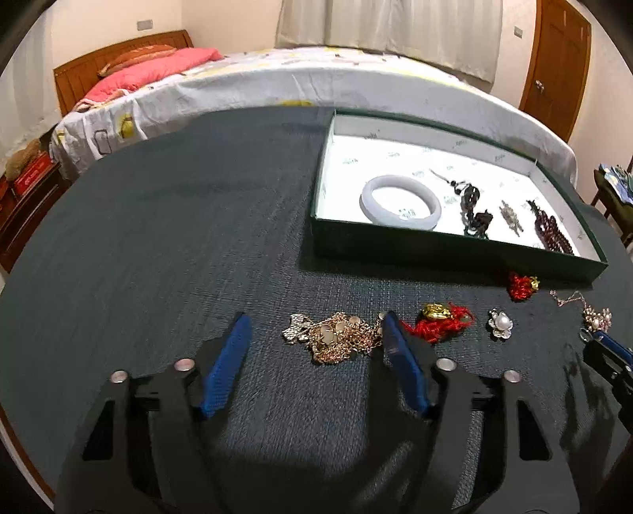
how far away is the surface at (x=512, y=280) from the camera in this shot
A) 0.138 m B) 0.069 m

A

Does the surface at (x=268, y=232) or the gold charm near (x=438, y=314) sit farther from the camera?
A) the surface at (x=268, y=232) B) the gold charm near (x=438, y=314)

A

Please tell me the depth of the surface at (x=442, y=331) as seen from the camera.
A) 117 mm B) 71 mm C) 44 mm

A

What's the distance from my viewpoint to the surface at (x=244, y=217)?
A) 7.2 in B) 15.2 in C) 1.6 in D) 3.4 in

A

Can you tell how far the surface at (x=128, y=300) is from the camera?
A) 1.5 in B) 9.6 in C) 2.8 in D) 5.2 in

D

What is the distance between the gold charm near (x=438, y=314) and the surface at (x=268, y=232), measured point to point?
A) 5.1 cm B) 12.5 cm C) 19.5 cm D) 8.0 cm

B

